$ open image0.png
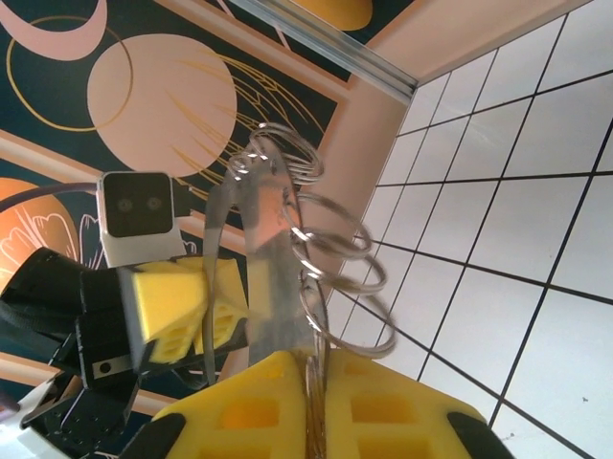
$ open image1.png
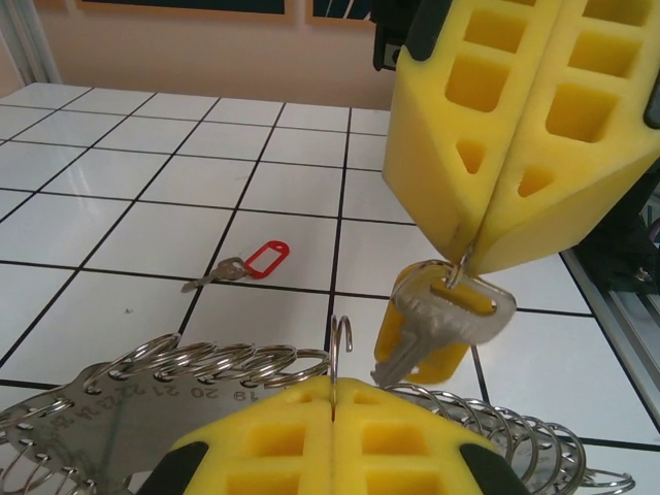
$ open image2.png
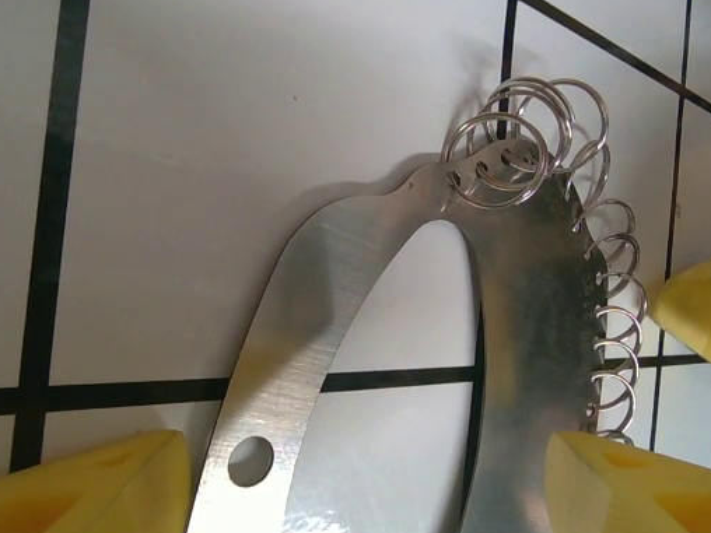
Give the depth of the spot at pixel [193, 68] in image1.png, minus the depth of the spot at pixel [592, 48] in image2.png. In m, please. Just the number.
0.489

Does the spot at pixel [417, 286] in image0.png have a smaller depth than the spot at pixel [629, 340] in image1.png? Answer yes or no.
no

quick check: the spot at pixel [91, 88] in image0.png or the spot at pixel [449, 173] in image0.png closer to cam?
spot at pixel [449, 173] in image0.png

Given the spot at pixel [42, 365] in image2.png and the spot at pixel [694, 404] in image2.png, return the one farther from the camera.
spot at pixel [694, 404] in image2.png

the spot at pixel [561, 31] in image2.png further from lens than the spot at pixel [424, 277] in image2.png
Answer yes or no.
yes

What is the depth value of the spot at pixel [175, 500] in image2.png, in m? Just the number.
0.090

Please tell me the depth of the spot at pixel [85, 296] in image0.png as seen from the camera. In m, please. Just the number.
0.216

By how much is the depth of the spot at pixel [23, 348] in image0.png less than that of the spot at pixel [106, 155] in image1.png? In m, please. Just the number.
0.192

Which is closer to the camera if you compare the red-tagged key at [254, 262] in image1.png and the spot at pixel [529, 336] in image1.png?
spot at pixel [529, 336] in image1.png

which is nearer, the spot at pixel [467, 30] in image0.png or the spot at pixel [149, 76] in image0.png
spot at pixel [467, 30] in image0.png

